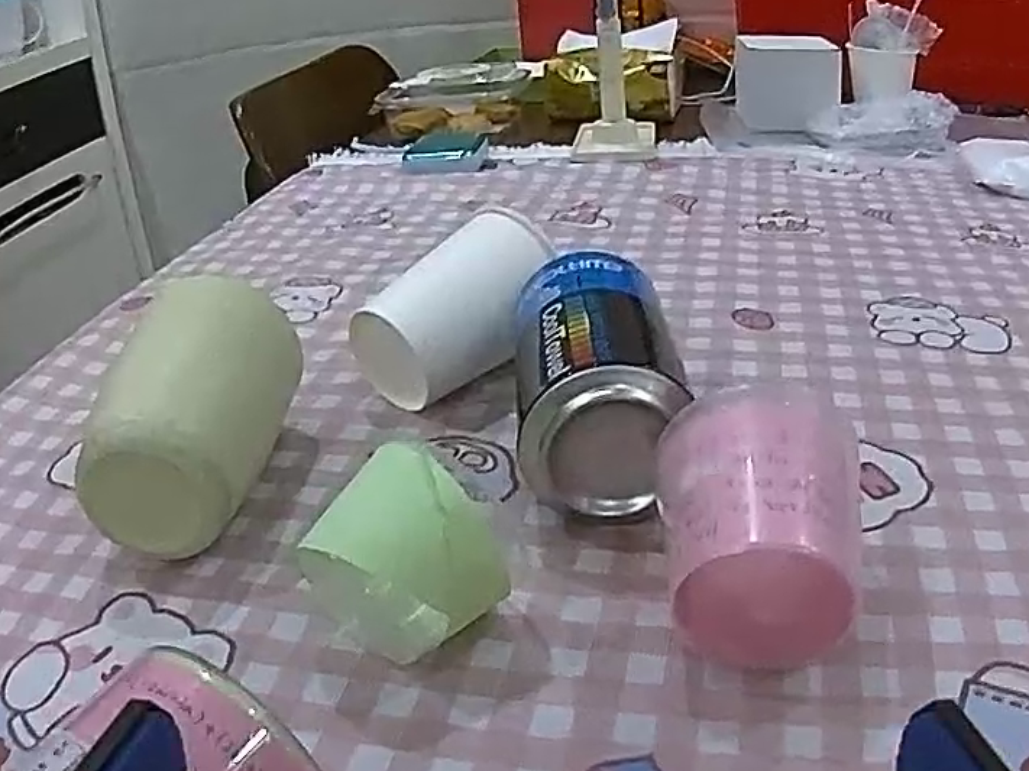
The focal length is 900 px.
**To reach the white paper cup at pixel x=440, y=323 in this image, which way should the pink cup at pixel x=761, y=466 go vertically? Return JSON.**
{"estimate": "up"}

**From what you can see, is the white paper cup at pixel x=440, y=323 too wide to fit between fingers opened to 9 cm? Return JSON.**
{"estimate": false}

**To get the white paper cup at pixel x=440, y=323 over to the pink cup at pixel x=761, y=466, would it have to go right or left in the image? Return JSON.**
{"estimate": "right"}

